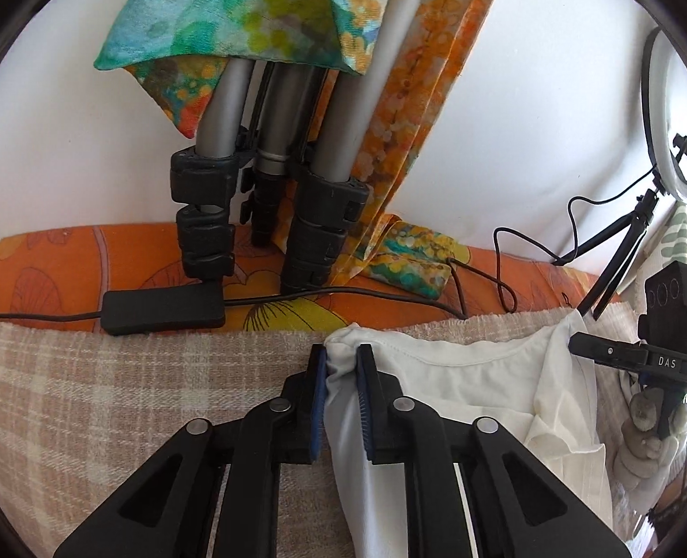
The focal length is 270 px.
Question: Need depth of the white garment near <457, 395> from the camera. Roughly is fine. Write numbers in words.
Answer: thirteen centimetres

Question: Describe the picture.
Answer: A black gripper pinches a white cloth on a beige plaid fabric, with tripod legs, colourful patterned cloth, a black cable and another dark device around it.

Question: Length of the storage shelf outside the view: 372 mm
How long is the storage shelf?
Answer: 372 mm

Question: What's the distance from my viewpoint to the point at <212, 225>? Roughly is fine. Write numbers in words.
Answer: ten centimetres

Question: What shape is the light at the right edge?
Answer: It is ring-shaped.

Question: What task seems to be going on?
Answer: Gripping or handling white cloth

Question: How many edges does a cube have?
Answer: A cube has twelve edges.

